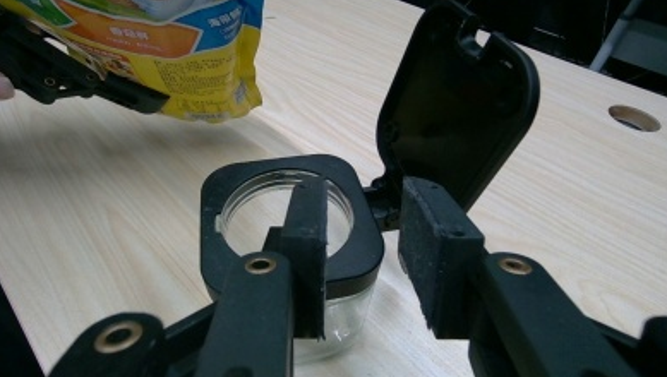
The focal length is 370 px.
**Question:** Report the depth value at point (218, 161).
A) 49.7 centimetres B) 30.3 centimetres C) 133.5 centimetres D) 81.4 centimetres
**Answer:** B) 30.3 centimetres

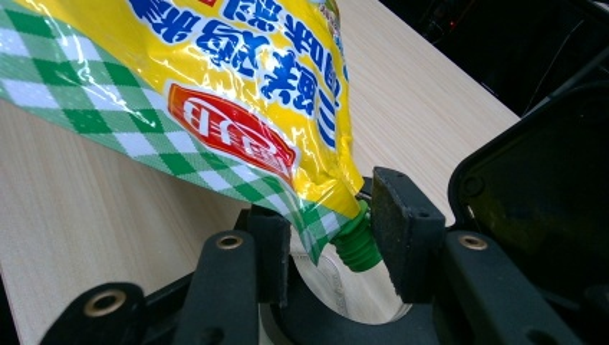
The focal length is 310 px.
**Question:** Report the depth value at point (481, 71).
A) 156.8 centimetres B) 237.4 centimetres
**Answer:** A) 156.8 centimetres

